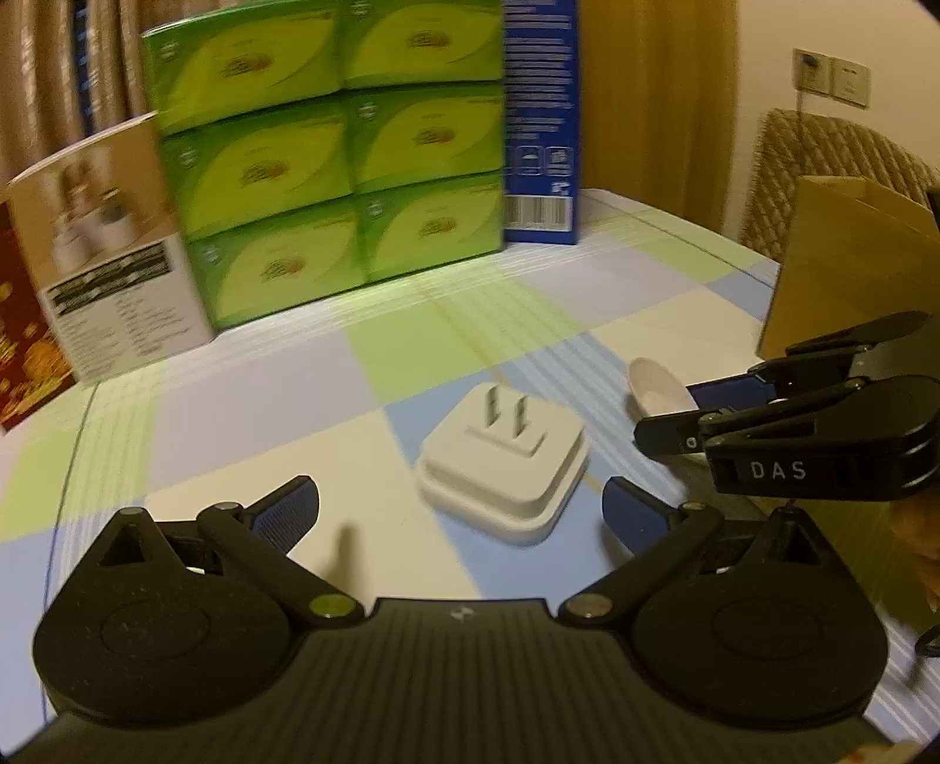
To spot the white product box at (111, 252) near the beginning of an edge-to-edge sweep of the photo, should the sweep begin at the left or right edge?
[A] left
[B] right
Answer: A
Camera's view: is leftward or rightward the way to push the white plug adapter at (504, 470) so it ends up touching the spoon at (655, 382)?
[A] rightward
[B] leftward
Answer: A
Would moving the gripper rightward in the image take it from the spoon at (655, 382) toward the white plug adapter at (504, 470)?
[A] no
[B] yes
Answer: A
